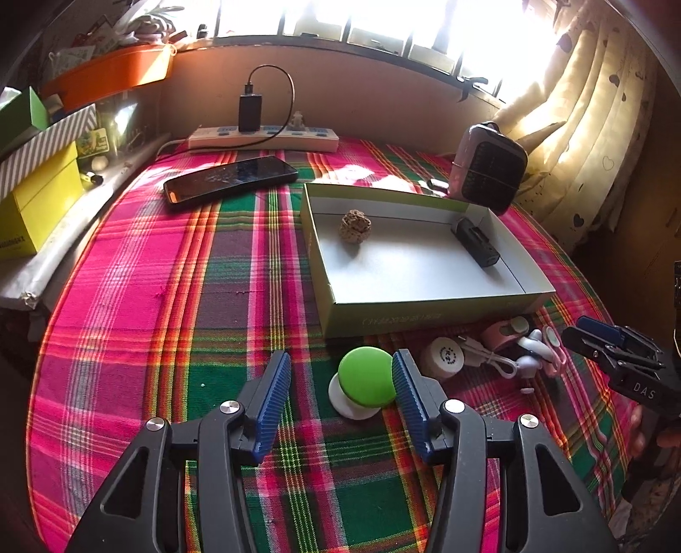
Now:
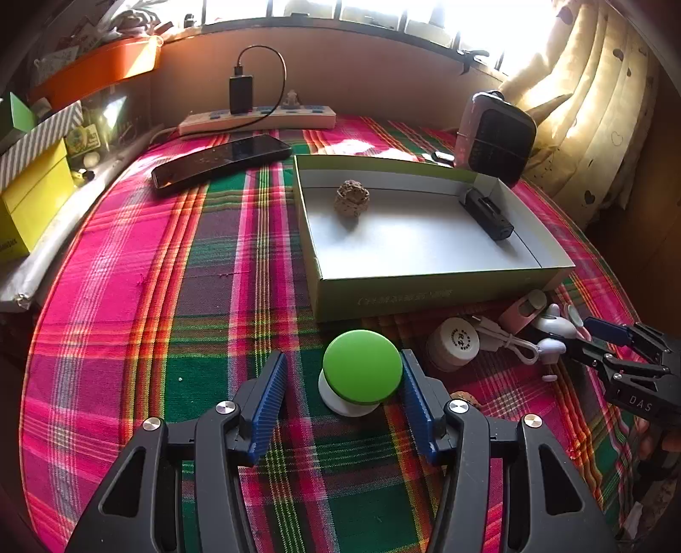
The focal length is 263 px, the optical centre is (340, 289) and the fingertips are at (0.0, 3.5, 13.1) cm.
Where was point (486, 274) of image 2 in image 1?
[473, 300]
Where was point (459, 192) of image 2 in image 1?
[451, 221]
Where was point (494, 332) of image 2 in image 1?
[478, 350]
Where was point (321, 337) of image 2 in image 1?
[328, 351]
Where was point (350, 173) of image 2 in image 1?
[354, 202]
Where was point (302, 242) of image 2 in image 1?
[312, 266]
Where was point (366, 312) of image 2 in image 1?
[368, 331]
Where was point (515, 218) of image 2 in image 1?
[502, 246]
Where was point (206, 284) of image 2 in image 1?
[224, 300]
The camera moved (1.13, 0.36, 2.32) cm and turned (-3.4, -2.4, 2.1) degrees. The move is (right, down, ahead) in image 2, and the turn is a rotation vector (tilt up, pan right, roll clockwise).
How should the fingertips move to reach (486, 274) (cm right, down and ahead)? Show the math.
In image 1: (473, 300)
Lens distortion: too large to triangulate
Depth by eye ≈ 13.8 cm
Right of the camera ≈ 8.7 cm
Down from the camera ≈ -0.9 cm
Offset = (right, down, depth) - fingertips = (8.7, -0.9, 13.8) - (0.0, 3.5, 13.1) = (8.7, -4.4, 0.7) cm
Between the fingers? no
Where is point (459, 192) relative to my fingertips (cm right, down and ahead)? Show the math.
In image 1: (451, 221)
Lens distortion: too large to triangulate
Depth by eye ≈ 26.4 cm
Right of the camera ≈ 13.6 cm
Down from the camera ≈ -11.0 cm
Offset = (right, down, depth) - fingertips = (13.6, -11.0, 26.4) - (0.0, 3.5, 13.1) = (13.6, -14.5, 13.3) cm
Between the fingers? no
